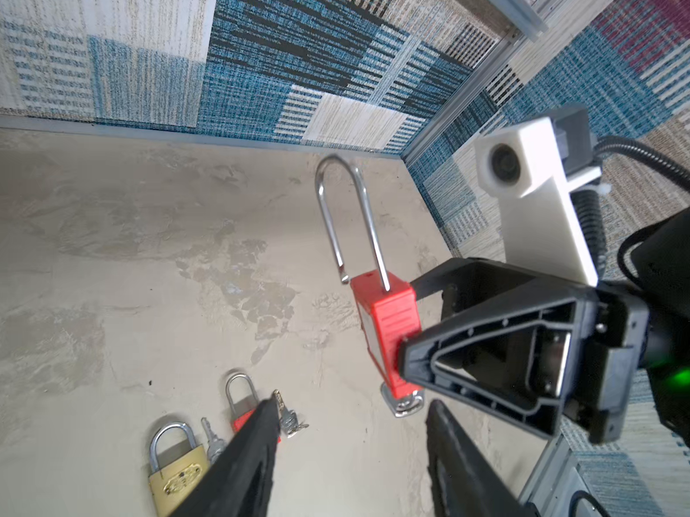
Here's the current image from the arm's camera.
I need to know: is the surface at (637, 263) over 5 in from the camera?

Yes.

What depth does the camera see the surface at (122, 231) at? Use inches. No need to be exact.

Roughly 14 in from the viewpoint.

Please tell me the depth of the surface at (682, 57) as seen from the camera. Use inches. No need to be exact.

Estimated at 17 in.

